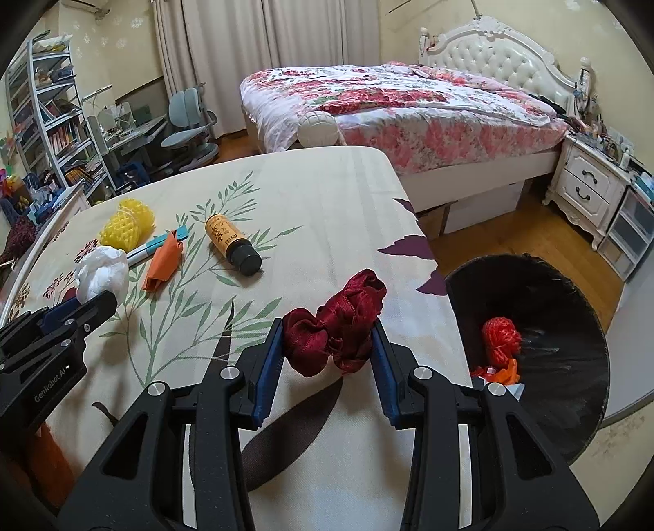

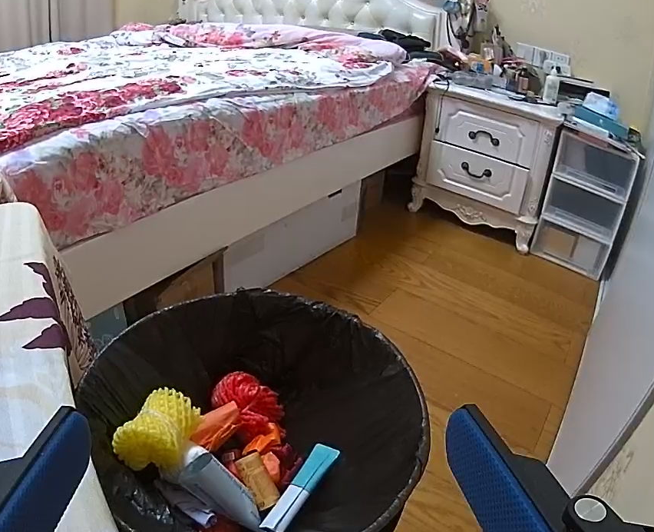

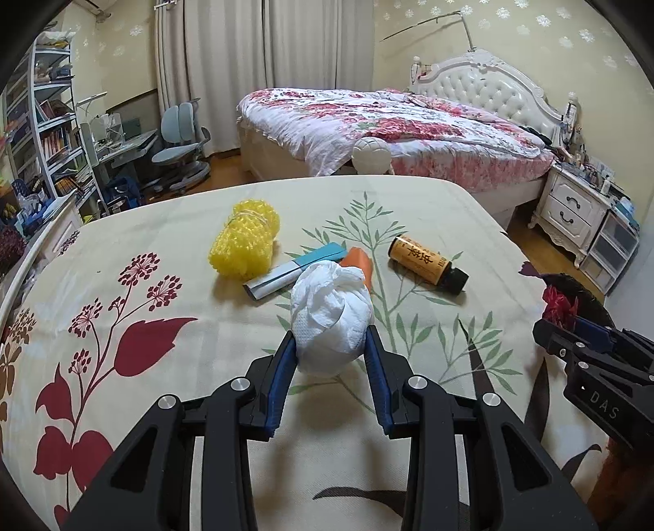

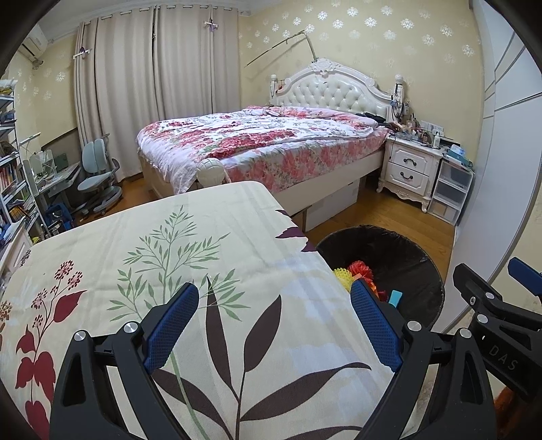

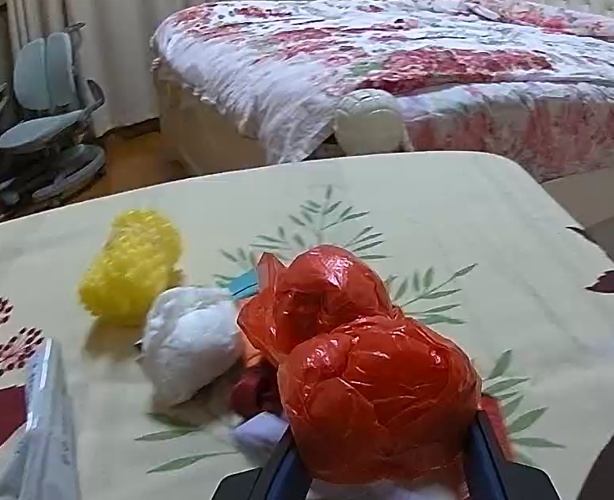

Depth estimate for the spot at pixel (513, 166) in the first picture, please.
900 mm

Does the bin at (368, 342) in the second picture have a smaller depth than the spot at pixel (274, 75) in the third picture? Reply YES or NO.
YES

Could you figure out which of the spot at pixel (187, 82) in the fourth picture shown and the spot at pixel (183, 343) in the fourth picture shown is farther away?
the spot at pixel (187, 82) in the fourth picture shown

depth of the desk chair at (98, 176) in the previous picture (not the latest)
1679 mm

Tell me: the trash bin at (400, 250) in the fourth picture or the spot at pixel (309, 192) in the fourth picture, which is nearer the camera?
the trash bin at (400, 250) in the fourth picture

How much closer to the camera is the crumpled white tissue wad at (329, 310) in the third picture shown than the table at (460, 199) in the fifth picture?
260 mm

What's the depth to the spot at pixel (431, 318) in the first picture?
155 mm

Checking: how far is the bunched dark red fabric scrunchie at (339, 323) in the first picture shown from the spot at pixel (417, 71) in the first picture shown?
2152 mm

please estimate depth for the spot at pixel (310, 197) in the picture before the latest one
1121 mm

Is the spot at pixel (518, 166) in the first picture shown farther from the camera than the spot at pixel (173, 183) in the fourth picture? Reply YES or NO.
YES

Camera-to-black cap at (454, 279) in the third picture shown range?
183 mm

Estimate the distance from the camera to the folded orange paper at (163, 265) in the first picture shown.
181 mm

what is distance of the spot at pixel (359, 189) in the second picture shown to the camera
1686 mm

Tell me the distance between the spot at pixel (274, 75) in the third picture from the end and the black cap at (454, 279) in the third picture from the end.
2919 mm

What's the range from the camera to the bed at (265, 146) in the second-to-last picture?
825 mm

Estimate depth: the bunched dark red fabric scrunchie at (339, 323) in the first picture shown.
112 mm

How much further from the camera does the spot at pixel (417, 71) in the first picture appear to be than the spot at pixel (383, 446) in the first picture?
1354 mm

